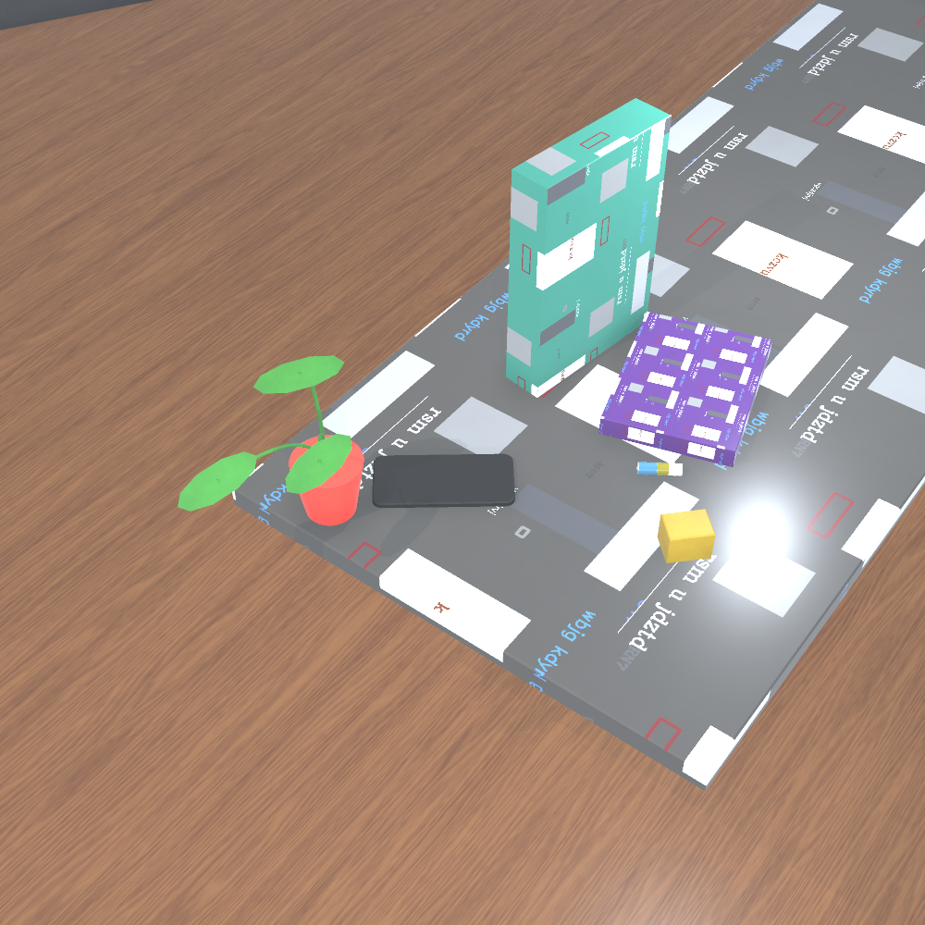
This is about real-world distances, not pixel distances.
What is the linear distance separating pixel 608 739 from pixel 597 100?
1.92 m

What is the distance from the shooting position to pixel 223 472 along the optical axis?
1.34 metres

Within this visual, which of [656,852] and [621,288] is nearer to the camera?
[621,288]

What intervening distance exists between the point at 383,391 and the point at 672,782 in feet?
2.83

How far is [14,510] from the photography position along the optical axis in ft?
8.31

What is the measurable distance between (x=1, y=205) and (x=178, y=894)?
1.84 meters

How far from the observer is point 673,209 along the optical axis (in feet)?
6.28

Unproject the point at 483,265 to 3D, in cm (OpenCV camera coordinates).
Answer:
(4.6, -43.6, 304.4)

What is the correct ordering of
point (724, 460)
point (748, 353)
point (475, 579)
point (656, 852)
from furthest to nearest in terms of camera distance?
point (656, 852), point (748, 353), point (724, 460), point (475, 579)

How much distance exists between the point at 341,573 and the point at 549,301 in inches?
39.57

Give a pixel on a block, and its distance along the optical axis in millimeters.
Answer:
(685, 536), 1440 millimeters

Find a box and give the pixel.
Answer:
(583, 243)

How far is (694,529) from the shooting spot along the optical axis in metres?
1.45

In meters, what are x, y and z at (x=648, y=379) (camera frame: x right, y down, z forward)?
(0.221, -0.098, 1.630)

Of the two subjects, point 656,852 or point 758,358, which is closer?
point 758,358

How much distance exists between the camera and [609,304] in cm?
165.3

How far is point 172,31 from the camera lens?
12.390 ft

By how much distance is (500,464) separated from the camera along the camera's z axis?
5.108ft

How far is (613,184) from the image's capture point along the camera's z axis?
151.9 centimetres
